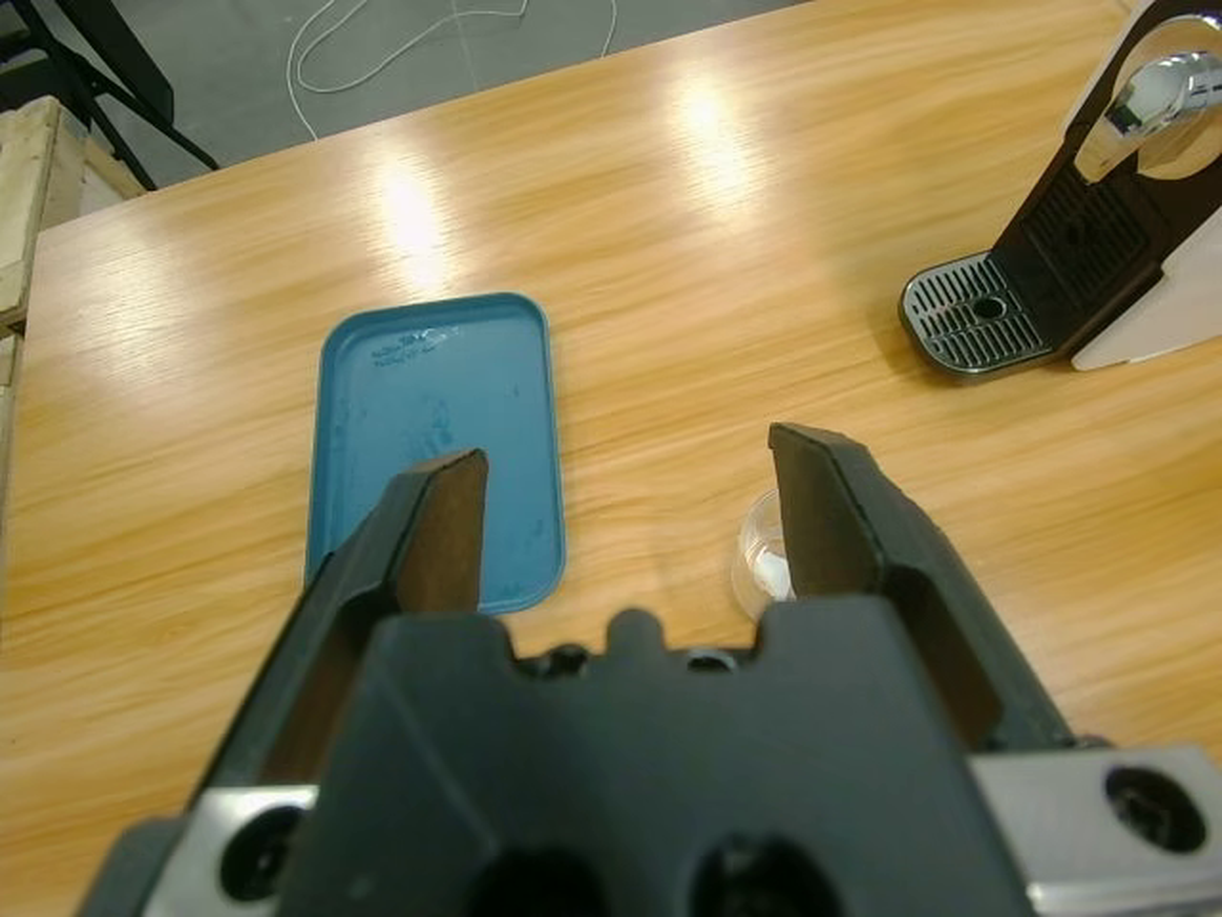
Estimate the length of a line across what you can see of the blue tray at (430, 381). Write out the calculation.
Actual size ≈ 17.0 cm
Edges: (316, 452), (556, 452)
Size in the image = 556 − 316 = 240 px
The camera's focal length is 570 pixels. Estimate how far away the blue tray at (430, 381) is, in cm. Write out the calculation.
Depth = focal length × actual size / size in the image = 570 × 17.0 / 240 = 40.4 cm
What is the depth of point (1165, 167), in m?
0.24
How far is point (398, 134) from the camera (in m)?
0.50
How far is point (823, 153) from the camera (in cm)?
45.4
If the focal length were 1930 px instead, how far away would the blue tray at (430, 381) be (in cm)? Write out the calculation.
Depth = focal length × actual size / size in the image = 1930 × 17.0 / 240 = 136.7 cm
